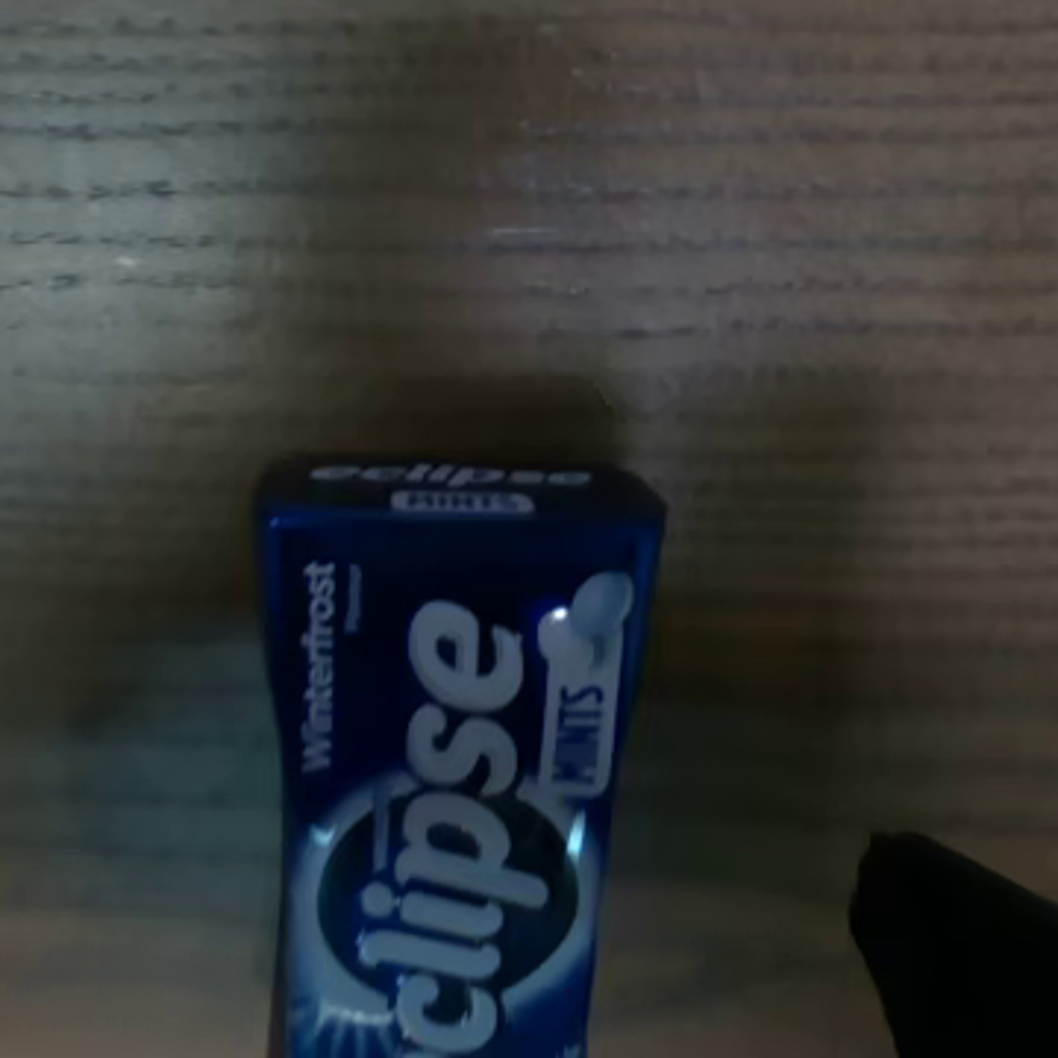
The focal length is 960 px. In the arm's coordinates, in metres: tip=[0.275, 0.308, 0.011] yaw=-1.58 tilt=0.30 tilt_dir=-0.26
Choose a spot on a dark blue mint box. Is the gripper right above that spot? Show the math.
Dark blue mint box: pixel (454, 571)
Going straight down, the gripper lands at: (426, 692)
Offset right in the image ≈ 0.003 m
Offset up in the image ≈ 0.026 m
Image right, in the arm's axes = (cos(yaw), sin(yaw)) = (cos(-1.58), sin(-1.58)) = (-0.009, -1.000)
Image up, in the arm's axes = (-sin(yaw), cos(yaw)) = (1.000, -0.009)
Move = offset right · image right + offset up · image up = 0.003 · (-0.009, -1.000) + 0.026 · (1.000, -0.009) = (0.026, -0.003) m
Target = tip + move = (0.275, 0.308) + (0.026, -0.003) = (0.301, 0.305) m
Distance to move = √(0.026² + (-0.003)²) = 0.026 m
Lined up (within 0.02 m)? 0.026 ≥ 0.02, so no
